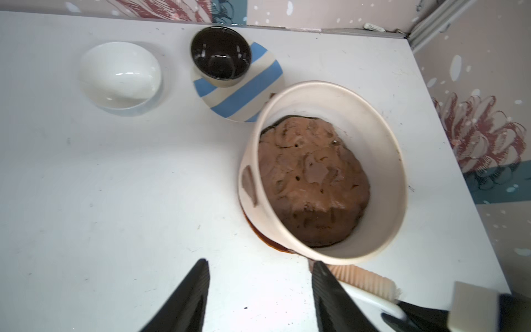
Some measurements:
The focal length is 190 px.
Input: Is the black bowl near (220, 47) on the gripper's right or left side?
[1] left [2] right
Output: 1
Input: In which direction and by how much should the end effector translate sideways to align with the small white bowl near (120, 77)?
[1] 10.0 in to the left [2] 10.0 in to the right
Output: 1
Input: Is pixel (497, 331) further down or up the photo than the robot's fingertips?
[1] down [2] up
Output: 1
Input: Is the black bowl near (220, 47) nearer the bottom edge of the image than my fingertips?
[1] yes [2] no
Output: 2
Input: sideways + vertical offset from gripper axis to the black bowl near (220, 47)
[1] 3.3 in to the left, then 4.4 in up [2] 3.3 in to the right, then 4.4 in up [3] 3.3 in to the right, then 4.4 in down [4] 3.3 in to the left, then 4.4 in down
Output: 1
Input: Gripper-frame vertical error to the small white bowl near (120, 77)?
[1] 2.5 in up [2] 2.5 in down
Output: 1
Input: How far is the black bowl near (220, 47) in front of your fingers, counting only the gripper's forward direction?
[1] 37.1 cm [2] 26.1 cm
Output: 1
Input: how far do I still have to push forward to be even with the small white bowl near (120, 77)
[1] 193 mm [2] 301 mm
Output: 2
